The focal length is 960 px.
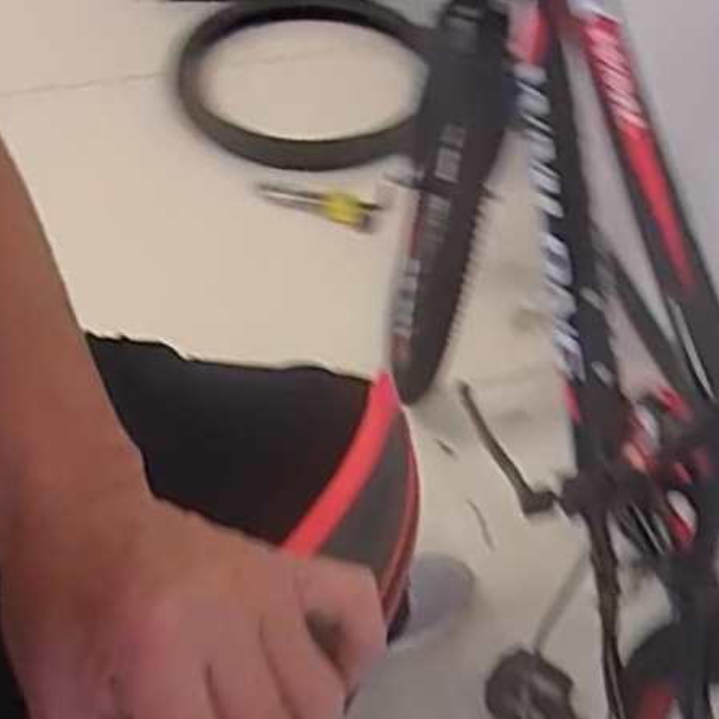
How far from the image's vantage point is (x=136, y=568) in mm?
304

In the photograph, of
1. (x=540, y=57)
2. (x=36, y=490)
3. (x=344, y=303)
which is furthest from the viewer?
(x=344, y=303)

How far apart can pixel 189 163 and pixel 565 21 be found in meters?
0.796

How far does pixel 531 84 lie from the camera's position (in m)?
0.740

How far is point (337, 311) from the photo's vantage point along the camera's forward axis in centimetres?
123.2

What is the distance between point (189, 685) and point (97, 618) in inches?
1.36

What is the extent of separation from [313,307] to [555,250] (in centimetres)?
54.1

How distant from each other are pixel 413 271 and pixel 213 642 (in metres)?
0.930

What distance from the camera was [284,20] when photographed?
1.507 metres

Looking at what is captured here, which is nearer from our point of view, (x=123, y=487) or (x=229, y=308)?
(x=123, y=487)

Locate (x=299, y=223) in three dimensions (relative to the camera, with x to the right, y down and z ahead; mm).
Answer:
(-82, -185, 1302)

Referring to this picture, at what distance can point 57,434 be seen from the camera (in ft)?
1.139

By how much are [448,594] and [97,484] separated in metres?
0.666

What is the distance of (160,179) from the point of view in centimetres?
137.2

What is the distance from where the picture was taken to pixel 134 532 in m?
0.324

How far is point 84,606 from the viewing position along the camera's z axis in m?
0.293

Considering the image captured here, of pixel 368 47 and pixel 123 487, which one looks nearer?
pixel 123 487

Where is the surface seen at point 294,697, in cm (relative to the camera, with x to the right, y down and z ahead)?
(-2.1, 11.0, 31.1)

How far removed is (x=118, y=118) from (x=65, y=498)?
47.23 inches

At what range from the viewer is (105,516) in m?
0.329

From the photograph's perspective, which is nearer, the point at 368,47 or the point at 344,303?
the point at 344,303

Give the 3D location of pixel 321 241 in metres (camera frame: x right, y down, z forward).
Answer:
(-0.051, -0.158, 1.283)

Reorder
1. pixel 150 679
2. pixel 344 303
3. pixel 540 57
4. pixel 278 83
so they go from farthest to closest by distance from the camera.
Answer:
pixel 278 83 > pixel 344 303 > pixel 540 57 > pixel 150 679
